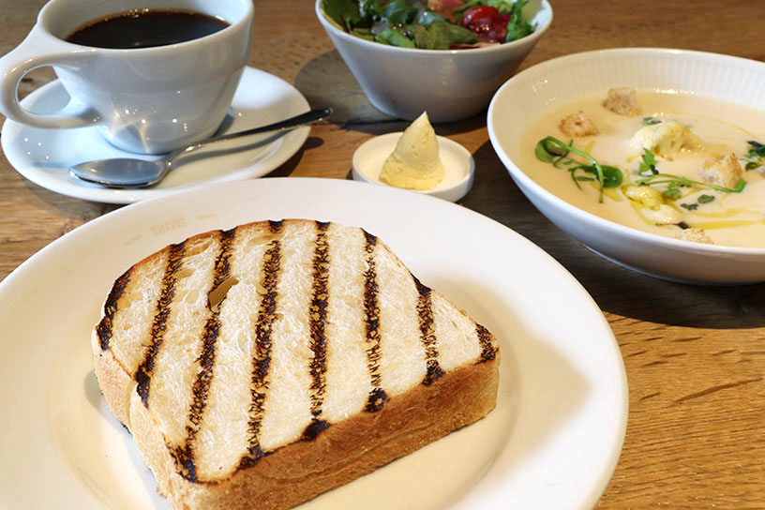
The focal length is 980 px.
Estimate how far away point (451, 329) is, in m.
0.352
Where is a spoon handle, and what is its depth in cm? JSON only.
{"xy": [270, 127], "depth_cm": 47.5}
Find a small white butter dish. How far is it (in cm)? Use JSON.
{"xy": [446, 154], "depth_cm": 47.1}
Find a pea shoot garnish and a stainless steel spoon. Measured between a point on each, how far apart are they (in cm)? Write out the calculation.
Pea shoot garnish: at (675, 180), depth ≈ 44.1 cm
Stainless steel spoon: at (165, 164), depth ≈ 44.8 cm
Gap across the image ≈ 23.0 cm
Depth gap = 44.8 - 44.1 = 0.7 cm
Total distance = √(gap across the image² + depth gap²) = √(23.0² + 0.7²) = 23.0 cm
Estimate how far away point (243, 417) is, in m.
0.328
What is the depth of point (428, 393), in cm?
33.5
